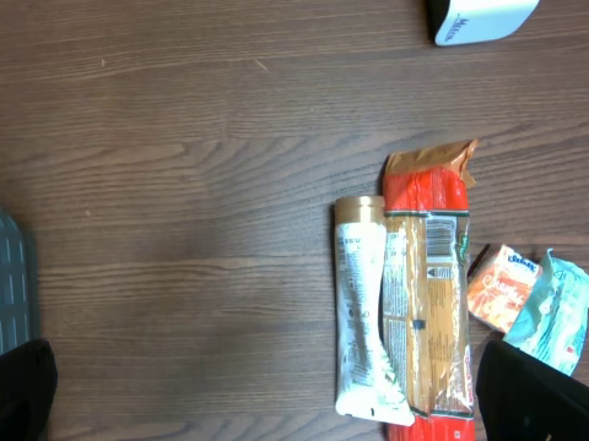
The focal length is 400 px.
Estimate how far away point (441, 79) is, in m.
0.43
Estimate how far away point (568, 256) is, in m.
0.41
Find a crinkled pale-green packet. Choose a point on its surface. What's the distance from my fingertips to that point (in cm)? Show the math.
Where the fingertips would meet: at (256, 362), depth ≈ 9.5 cm
Crinkled pale-green packet: at (546, 332), depth ≈ 37.2 cm
Forward = object depth - fingertip depth = 37.2 - 9.5 = 27.7 cm
Right of the fingertips ≈ 27.0 cm
Down from the fingertips ≈ 7.1 cm
Distance = √(forward² + right² + down²) = √(27.7² + 27.0² + 7.1²) = 39.3 cm
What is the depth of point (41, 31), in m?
0.44
